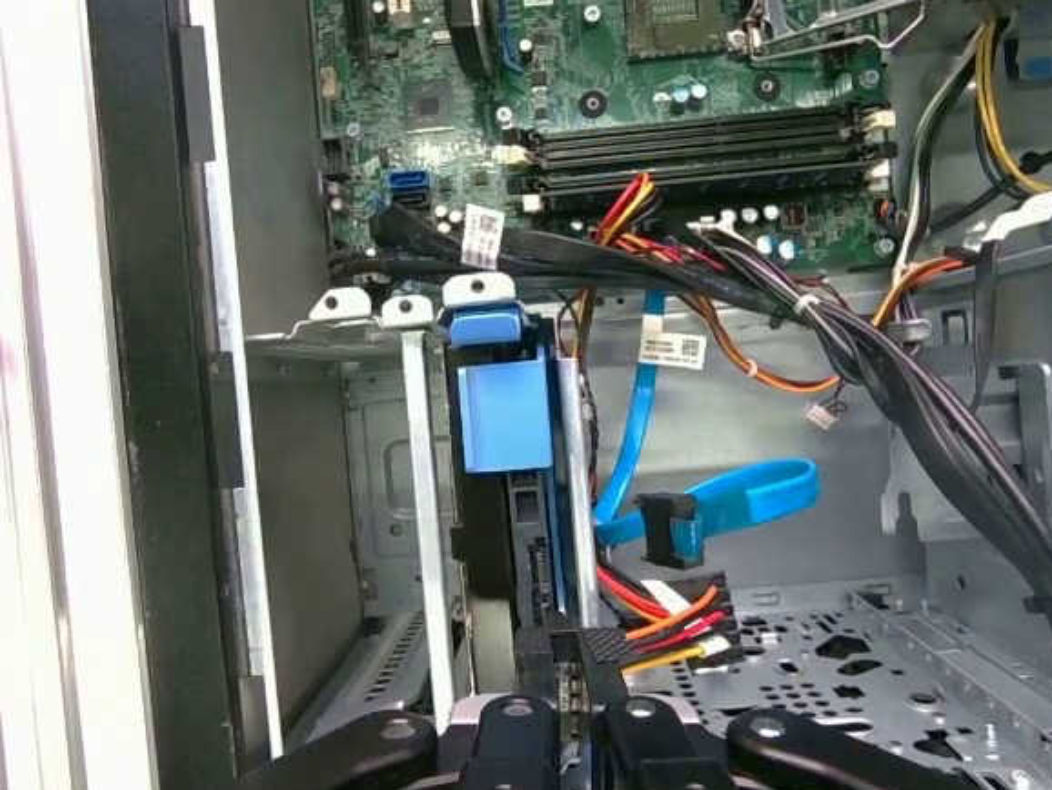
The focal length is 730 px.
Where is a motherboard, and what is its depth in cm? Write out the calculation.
Position in the image: (514, 77)
Endpoints: (321, 105), (883, 105)
Apparent size = 883 - 321 = 562 px
Actual size: about 23.9 cm
Depth = focal length * actual size / apparent size = 730 * 23.9 / 562 = 31.0 cm
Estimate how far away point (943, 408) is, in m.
0.224
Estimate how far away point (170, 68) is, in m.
0.161
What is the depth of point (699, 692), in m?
0.252
